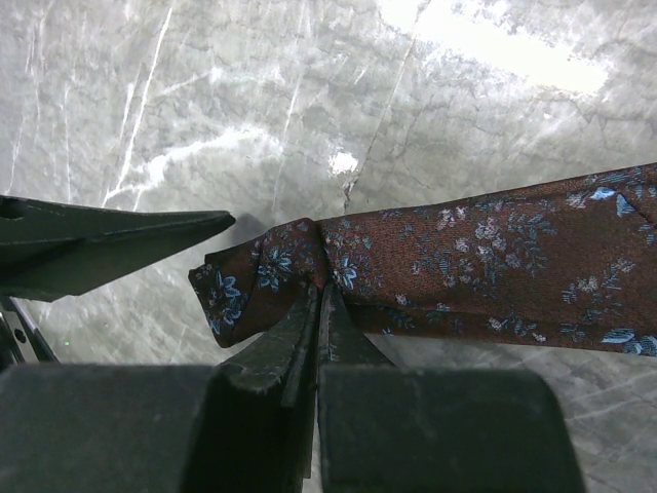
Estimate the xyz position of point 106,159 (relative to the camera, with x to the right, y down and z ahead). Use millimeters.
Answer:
(-141, -52, 244)

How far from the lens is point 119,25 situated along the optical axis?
0.678 ft

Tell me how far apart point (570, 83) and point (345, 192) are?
0.240 feet

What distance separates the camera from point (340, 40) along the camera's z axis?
13.1 cm

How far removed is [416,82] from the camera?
0.119 metres

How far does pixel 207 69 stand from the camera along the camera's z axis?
172mm

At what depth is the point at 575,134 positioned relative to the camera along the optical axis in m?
0.097

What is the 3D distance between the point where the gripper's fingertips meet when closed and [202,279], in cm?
5.2

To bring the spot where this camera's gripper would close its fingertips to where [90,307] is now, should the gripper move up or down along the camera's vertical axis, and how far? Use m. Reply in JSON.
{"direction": "down", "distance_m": 0.030}

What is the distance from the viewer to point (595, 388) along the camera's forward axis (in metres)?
0.106

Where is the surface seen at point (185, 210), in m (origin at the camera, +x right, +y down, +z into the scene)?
(-0.076, -0.017, 0.203)

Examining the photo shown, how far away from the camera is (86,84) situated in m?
0.240

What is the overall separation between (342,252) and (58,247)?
0.084m

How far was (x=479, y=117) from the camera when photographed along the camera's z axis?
0.110 metres

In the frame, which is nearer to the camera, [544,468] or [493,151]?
[544,468]

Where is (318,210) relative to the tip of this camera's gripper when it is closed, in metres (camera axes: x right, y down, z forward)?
(-0.001, -0.031, 0.001)

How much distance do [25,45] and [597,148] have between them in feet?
1.179

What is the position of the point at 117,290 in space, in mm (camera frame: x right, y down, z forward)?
(-148, 31, 271)

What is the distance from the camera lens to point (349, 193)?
141 mm

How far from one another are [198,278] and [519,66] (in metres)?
0.135

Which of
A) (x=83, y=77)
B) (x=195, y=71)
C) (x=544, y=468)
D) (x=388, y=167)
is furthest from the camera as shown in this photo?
(x=83, y=77)

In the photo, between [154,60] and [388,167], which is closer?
[388,167]

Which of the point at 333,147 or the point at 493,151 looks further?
the point at 333,147

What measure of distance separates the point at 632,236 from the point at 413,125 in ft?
0.211

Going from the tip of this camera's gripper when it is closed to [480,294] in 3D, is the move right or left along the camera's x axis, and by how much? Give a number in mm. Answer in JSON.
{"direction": "right", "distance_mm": 44}

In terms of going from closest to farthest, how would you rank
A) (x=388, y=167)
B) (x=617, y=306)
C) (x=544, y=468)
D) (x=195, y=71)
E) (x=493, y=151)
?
(x=544, y=468)
(x=617, y=306)
(x=493, y=151)
(x=388, y=167)
(x=195, y=71)

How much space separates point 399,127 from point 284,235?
53 millimetres
